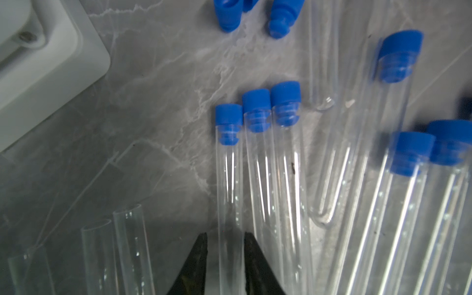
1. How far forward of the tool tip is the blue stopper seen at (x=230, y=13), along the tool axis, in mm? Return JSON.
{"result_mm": 48}
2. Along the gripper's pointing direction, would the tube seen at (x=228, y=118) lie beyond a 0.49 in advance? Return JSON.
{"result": true}
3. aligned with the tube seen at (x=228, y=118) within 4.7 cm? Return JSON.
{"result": false}
